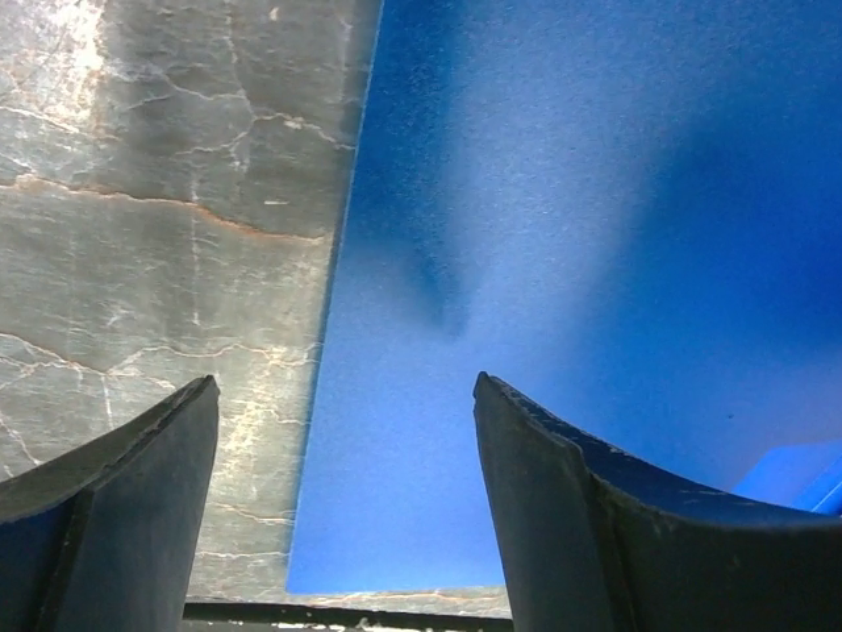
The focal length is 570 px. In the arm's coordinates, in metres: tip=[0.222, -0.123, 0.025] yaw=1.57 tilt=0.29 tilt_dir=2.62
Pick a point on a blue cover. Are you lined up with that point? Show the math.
Blue cover: at (621, 242)
Spot straight below the gripper: (336, 340)
Offset right in the picture: about 0.080 m
Offset up in the picture: about 0.027 m
Picture right, in the arm's axes = (cos(yaw), sin(yaw)) = (cos(1.57), sin(1.57)) = (0.001, 1.000)
Picture up, in the arm's axes = (-sin(yaw), cos(yaw)) = (-1.000, 0.001)
Move = offset right * picture right + offset up * picture up = 0.080 * (0.001, 1.000) + 0.027 * (-1.000, 0.001) = (-0.027, 0.080) m
New position = tip + move = (0.222, -0.123) + (-0.027, 0.080) = (0.195, -0.043) m
Distance to move = sqrt((-0.027)^2 + 0.080^2) = 0.084 m
Lined up (within 0.02 m)? 0.084 >= 0.02, so no
